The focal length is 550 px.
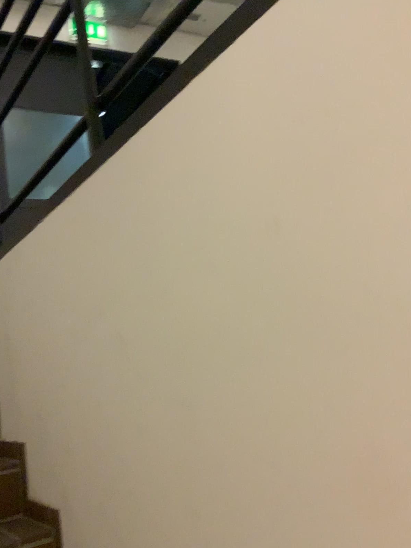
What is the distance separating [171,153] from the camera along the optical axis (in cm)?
113

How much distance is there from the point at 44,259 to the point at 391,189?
4.23 feet

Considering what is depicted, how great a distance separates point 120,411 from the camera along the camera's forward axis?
134 centimetres

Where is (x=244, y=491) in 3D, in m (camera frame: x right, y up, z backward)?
(0.07, -0.38, -0.95)

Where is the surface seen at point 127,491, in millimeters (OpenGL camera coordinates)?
(-185, -519, -1301)

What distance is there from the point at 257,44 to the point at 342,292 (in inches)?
17.1

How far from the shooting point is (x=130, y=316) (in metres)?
1.29

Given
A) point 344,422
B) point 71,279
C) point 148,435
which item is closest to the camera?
point 344,422

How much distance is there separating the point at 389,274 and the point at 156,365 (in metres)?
0.62

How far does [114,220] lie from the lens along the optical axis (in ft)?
4.47

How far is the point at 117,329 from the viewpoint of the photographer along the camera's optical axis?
4.41ft

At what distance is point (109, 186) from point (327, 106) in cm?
73

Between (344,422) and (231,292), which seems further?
(231,292)

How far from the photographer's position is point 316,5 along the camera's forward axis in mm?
818

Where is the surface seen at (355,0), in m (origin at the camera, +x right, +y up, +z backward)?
(0.20, 0.37, -0.76)

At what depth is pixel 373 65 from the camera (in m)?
0.73

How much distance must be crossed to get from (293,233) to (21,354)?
1418 mm

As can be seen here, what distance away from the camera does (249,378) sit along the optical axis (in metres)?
0.93

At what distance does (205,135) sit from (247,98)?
126 mm

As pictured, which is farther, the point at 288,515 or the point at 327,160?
the point at 288,515

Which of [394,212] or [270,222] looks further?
[270,222]

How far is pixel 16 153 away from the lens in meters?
4.49

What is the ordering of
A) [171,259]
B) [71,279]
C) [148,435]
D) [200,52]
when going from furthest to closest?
1. [71,279]
2. [148,435]
3. [171,259]
4. [200,52]
